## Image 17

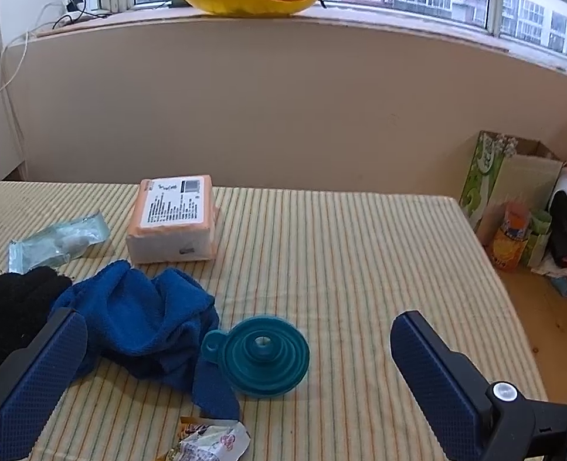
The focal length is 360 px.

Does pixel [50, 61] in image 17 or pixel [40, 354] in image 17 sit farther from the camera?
pixel [50, 61] in image 17
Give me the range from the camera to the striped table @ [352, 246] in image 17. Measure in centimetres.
38.9 cm
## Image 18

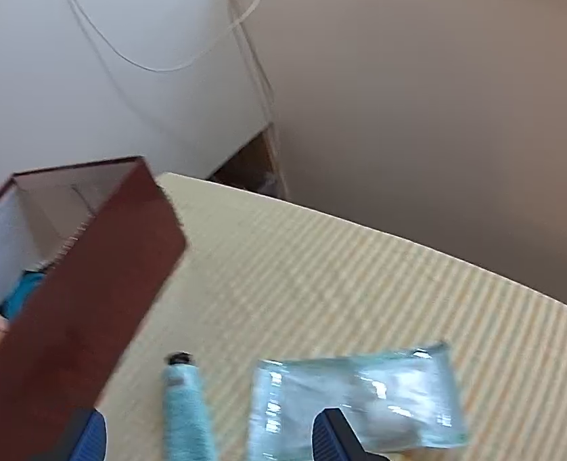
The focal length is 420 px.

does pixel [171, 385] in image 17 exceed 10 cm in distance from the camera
yes
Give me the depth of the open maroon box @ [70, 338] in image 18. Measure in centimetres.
25.0 cm
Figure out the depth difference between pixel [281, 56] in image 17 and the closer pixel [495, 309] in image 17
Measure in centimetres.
31.5 cm
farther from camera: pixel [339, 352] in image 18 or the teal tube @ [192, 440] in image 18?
pixel [339, 352] in image 18
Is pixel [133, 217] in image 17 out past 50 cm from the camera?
no
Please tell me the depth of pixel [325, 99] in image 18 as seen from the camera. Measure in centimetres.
65.6 cm
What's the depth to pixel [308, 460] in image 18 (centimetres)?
21.9 cm
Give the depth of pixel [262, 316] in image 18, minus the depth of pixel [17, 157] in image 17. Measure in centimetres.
-42.3 cm
